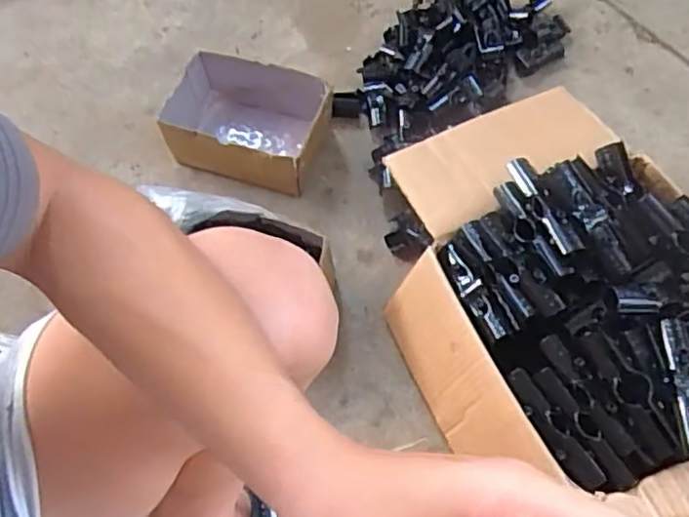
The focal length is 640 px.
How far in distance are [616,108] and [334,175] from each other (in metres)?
0.44

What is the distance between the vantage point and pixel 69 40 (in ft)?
3.53

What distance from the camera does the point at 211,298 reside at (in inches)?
12.56

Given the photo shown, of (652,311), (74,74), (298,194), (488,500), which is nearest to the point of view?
(488,500)

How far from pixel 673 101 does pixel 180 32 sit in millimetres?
801

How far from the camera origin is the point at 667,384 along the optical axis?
612 millimetres

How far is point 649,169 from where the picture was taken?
2.521 feet

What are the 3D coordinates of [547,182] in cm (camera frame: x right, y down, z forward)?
(21.9, -8.1, 68.8)

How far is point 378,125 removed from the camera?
3.140 feet

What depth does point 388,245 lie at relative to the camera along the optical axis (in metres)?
0.87

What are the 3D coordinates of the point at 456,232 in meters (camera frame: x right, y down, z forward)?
(0.127, -0.029, 0.725)

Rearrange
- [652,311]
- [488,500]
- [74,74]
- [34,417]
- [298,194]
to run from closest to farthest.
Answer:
[488,500], [34,417], [652,311], [298,194], [74,74]

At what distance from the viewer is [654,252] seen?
2.245 feet

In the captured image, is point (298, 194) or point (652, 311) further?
point (298, 194)

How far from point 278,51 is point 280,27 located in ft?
0.12

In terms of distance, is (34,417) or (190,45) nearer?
(34,417)

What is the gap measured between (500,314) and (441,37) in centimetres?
51.0

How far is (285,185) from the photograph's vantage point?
35.36 inches

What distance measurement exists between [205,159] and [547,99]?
1.536 feet

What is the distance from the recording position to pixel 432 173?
30.07 inches

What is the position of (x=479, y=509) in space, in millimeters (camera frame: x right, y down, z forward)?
(47, 87, 220)

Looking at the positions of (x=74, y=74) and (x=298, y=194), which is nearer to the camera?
(x=298, y=194)

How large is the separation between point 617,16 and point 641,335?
642 mm
